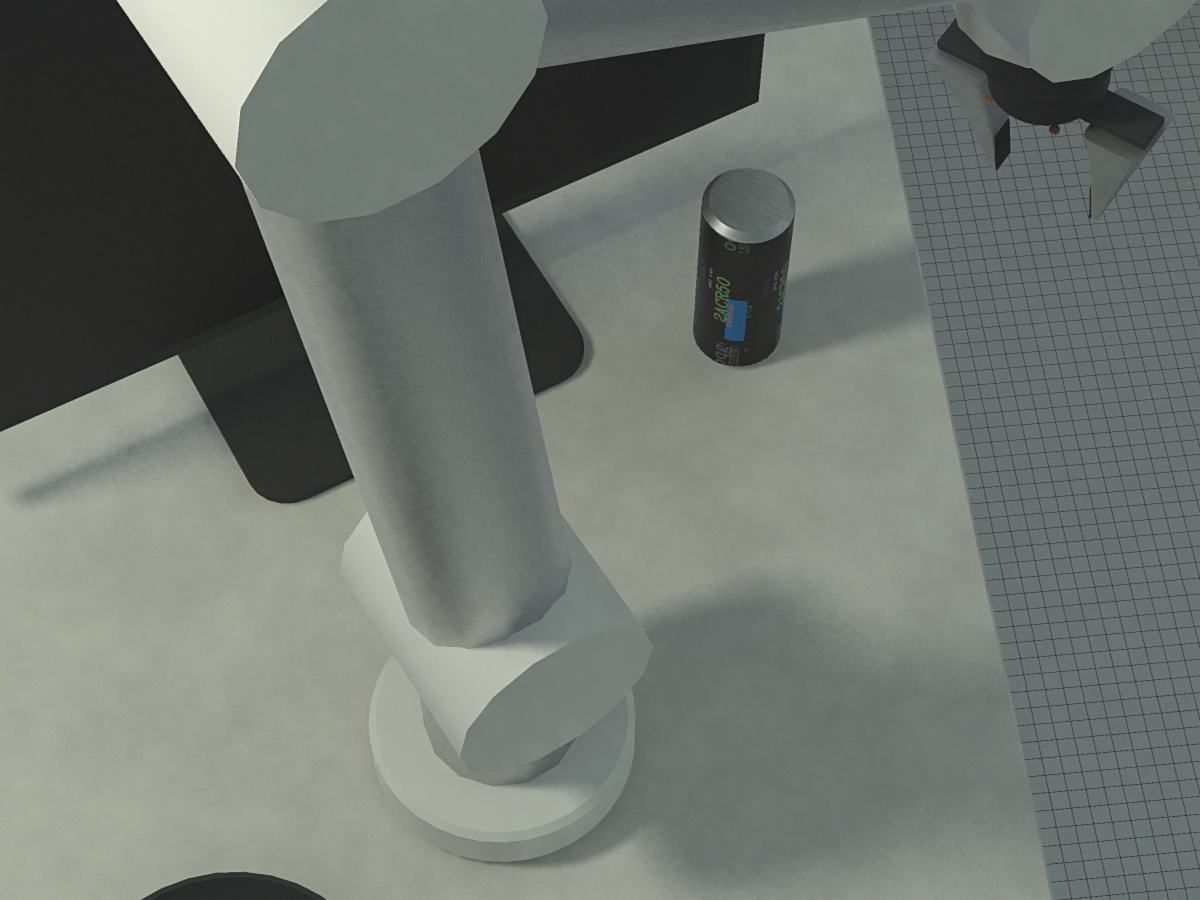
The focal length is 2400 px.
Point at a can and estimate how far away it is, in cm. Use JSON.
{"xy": [742, 266], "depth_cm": 136.2}
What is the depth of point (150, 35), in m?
0.743
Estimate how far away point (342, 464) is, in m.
1.405
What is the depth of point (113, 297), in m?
1.299
